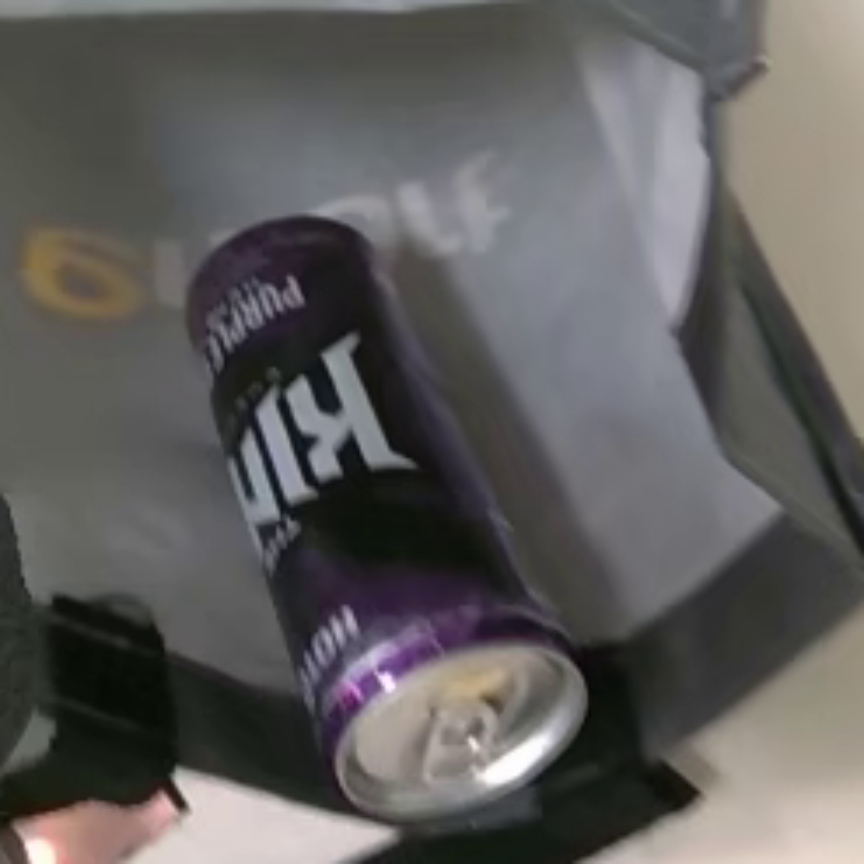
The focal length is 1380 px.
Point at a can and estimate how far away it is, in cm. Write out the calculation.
Location: (438, 680)
Opposite edges: (265, 567), (475, 464)
Apparent size = sqrt((475 - 265)^2 + (567 - 464)^2) = 234 px
Physical size ≈ 5.0 cm
Depth = focal length * physical size / apparent size = 1380 * 5.0 / 234 = 29.5 cm
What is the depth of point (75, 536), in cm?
30.3
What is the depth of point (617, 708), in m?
0.304
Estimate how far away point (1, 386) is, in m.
0.366
